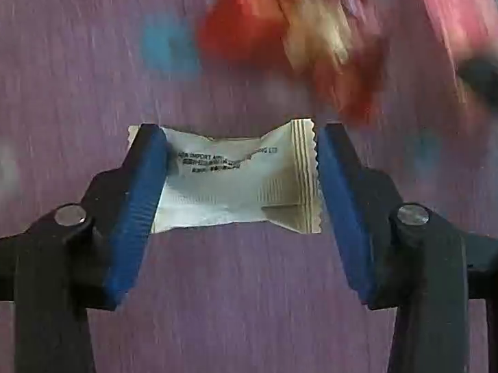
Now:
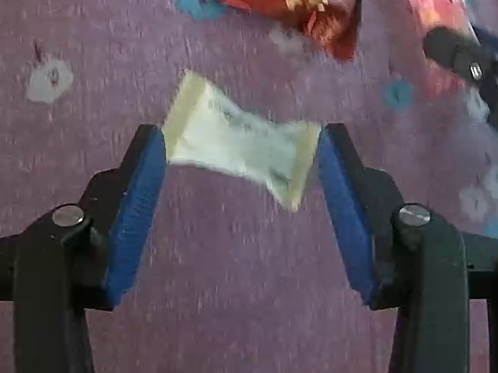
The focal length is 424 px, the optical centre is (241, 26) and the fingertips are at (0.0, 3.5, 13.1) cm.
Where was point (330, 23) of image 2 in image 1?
[343, 69]
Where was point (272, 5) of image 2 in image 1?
[267, 49]
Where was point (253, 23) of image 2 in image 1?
[242, 74]
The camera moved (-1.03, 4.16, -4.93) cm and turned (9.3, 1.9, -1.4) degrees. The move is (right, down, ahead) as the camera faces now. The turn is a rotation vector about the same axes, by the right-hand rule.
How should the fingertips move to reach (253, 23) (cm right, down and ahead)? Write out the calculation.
Match in image 1: (242, 74)
Lens distortion: small
Corrected for the turn = (242, 74) rotated by (-9.3, -1.9, 1.4) degrees = (226, 146)
Shift in y = 146 − 23 = 123 px
Pixels from centre = 146 − 26 = 120 px
Depth = (focal length × move down − pixels from centre × move ahead) / shift = (424 × 4.16 − 120 × (-4.93)) / 123 = (1763.84 − (-591.6)) / 123 = 2355.44 / 123 = 19.1 cm
Right of the camera = (x − centre x) × depth / focal length = (253 − 241) × 19.1 / 424 = 0.5 cm
Down from the camera = (y − centre y) × depth / focal length = (23 − 26) × 19.1 / 424 = -0.1 cm
Offset = (right, down, depth) − fingertips = (0.5, -0.1, 19.1) − (0.0, 3.5, 13.1) = (0.5, -3.6, 6.0) cm
Would the fingertips close on that exact spot? no
